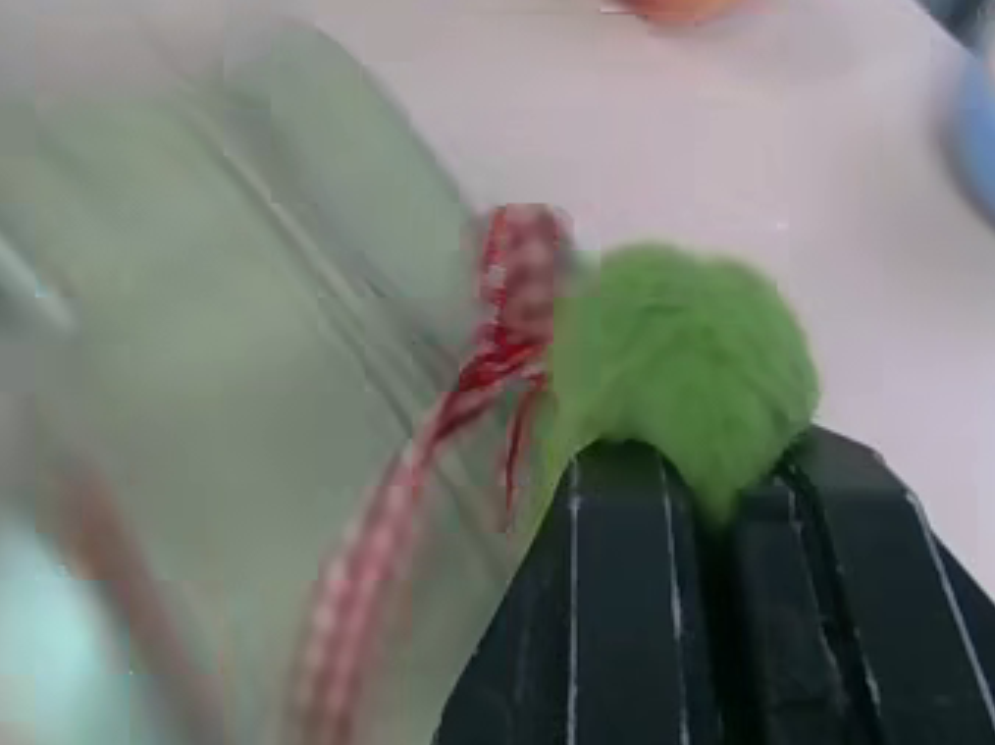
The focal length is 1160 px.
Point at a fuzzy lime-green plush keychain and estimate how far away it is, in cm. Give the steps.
Position in the image: (681, 351)
Opposite edges: (550, 367), (815, 399)
Size in pixels = √((815 - 550)² + (399 - 367)²) = 267 px
Actual size ≈ 2.2 cm
Depth = focal length · actual size / size in pixels = 1160 · 2.2 / 267 = 9.6 cm
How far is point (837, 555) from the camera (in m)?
0.072
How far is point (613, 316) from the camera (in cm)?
9.5
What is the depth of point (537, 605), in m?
0.070
